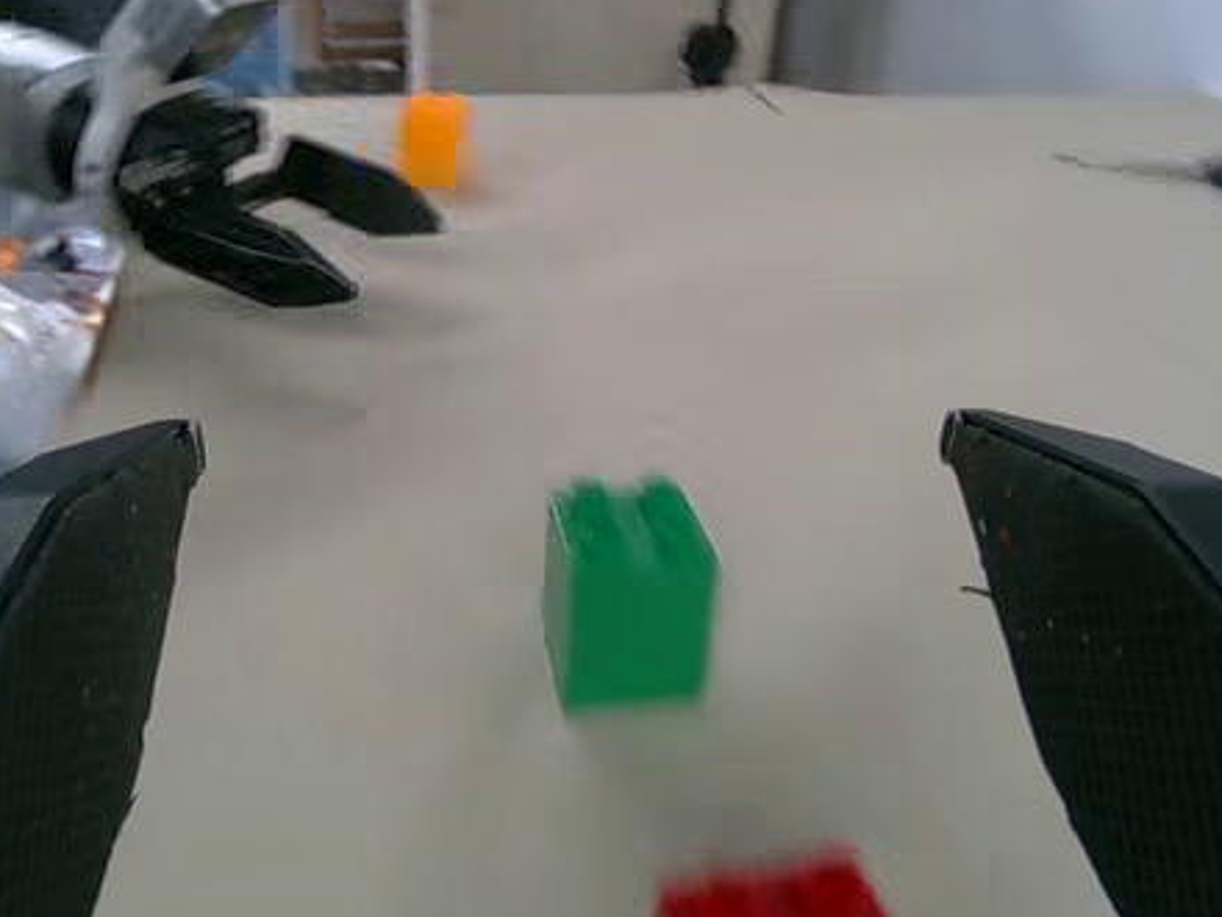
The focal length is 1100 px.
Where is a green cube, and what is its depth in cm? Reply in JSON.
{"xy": [634, 559], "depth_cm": 22.7}
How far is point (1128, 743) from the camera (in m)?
0.075
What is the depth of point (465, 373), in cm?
37.8
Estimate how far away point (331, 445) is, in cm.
33.2
